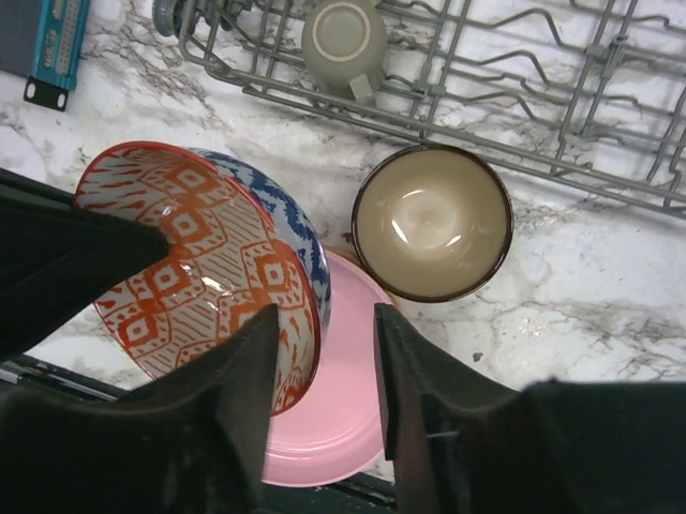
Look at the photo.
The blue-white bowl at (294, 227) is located thirty-five millimetres from the end effector's fingertips.
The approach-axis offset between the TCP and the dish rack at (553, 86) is two hundred thirty millimetres.
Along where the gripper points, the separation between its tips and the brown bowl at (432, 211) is one hundred seventy millimetres.
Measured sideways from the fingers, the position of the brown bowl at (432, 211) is seventy-seven millimetres to the right.
